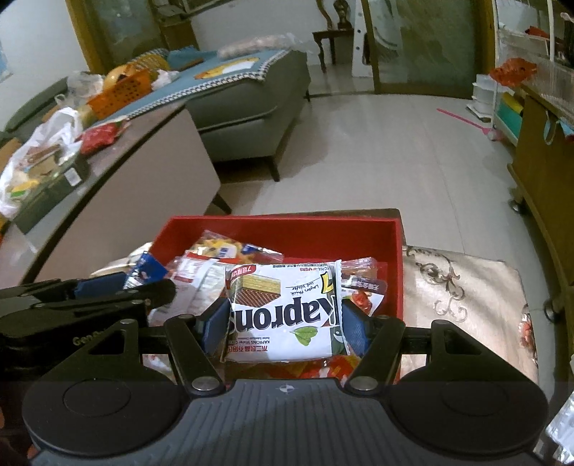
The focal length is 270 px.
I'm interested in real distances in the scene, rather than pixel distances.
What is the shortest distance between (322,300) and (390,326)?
45 mm

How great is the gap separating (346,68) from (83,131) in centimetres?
222.2

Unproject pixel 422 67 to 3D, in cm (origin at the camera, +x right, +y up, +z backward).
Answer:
(82.0, 106.0, -120.8)

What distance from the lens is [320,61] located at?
1975 mm

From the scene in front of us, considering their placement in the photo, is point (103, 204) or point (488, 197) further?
point (488, 197)

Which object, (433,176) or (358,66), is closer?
(433,176)

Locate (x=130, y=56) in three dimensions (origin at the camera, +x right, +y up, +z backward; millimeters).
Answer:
(-1292, 1545, -1516)

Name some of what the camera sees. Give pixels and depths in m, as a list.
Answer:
- shiny patterned cloth (466, 286): 0.247 m
- red box (287, 233): 0.294 m

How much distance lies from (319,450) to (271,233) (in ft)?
0.88

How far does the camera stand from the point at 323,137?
1110 millimetres

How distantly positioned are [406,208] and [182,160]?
0.62 metres

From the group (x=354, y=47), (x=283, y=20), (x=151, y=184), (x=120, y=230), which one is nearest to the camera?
(x=120, y=230)

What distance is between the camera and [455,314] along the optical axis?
231 mm

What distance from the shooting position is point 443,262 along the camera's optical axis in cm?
28.0

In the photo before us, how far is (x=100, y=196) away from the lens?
15.44 inches

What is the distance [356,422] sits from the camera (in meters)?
0.04

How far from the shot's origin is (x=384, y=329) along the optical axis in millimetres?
84

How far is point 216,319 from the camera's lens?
0.11 m
